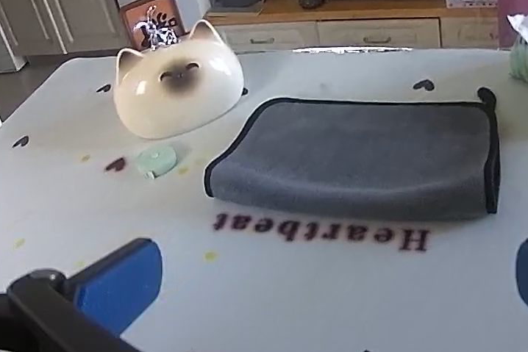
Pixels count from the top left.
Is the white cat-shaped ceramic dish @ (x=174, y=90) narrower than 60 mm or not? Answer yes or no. No.
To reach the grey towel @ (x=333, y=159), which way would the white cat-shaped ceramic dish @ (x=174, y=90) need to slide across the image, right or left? Right.
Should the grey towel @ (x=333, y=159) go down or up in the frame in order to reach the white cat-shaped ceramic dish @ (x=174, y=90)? Up.
